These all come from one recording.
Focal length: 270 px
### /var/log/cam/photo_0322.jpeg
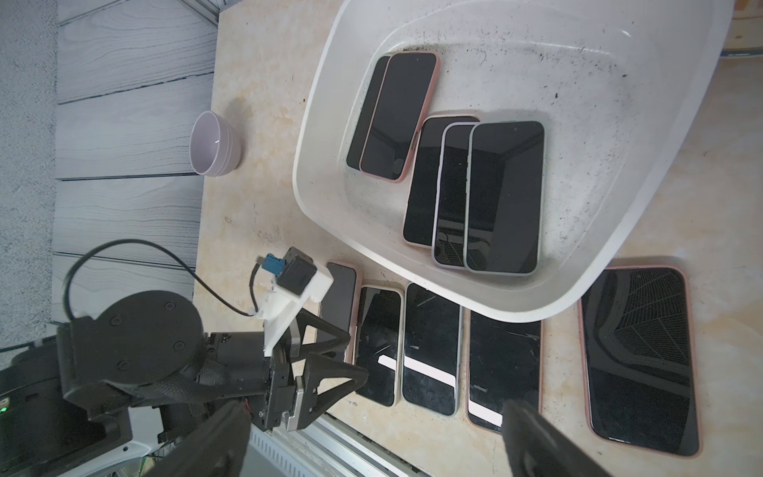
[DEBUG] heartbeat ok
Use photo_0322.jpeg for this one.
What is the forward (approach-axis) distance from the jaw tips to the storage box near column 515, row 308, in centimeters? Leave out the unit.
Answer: 13
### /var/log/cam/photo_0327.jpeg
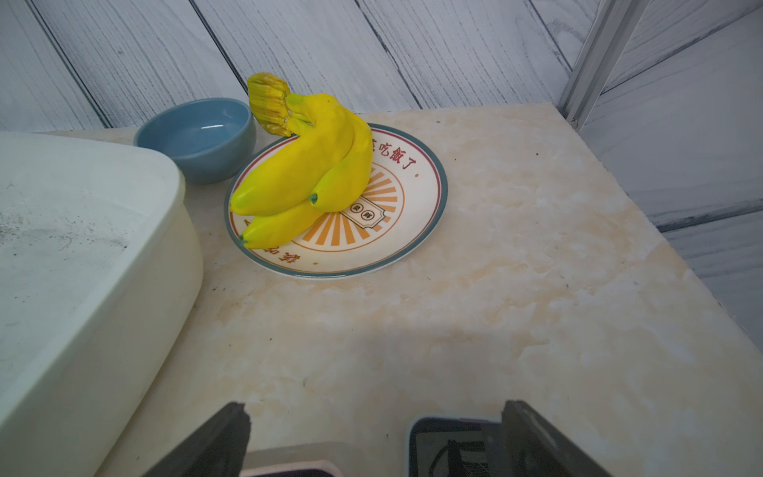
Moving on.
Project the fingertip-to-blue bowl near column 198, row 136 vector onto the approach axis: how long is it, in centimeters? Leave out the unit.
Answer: 28
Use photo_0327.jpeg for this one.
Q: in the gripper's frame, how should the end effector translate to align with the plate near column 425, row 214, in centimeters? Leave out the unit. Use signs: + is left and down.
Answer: [-4, -1]
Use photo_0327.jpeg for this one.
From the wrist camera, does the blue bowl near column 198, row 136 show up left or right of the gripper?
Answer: left
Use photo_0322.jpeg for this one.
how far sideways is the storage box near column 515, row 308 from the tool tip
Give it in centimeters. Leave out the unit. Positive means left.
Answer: -12
